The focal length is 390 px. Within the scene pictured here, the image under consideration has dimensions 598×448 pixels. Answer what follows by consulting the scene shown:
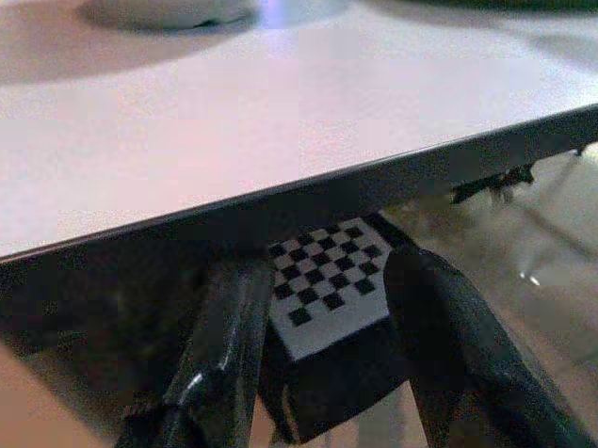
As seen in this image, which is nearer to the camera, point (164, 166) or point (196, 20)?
point (164, 166)

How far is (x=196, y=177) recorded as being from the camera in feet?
0.31

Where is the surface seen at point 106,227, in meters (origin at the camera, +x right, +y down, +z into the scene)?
(-0.041, 0.001, 0.080)

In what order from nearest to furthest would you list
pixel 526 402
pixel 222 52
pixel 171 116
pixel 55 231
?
pixel 526 402 < pixel 55 231 < pixel 171 116 < pixel 222 52

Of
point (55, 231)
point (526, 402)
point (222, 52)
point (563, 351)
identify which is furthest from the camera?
point (563, 351)

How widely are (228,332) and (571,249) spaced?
1252mm

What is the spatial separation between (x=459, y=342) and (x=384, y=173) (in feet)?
0.18

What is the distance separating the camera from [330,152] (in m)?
0.10

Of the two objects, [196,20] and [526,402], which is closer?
[526,402]

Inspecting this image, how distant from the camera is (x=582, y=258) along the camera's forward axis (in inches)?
40.23

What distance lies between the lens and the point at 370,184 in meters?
0.11

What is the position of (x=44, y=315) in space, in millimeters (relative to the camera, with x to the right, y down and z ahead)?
(-56, 20, 84)

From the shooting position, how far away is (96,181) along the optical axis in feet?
0.31

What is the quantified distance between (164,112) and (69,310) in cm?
6.9

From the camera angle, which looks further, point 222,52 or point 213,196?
point 222,52

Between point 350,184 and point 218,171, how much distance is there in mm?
35

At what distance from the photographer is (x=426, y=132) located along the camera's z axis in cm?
11.6

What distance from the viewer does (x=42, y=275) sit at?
7.8 cm

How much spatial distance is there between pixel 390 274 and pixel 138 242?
66 mm

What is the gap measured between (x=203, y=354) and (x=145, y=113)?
0.09 m

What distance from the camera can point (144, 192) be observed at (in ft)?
0.29

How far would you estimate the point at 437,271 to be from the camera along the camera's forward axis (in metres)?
0.08

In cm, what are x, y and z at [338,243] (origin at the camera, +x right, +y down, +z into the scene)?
(7.6, 3.7, 73.4)
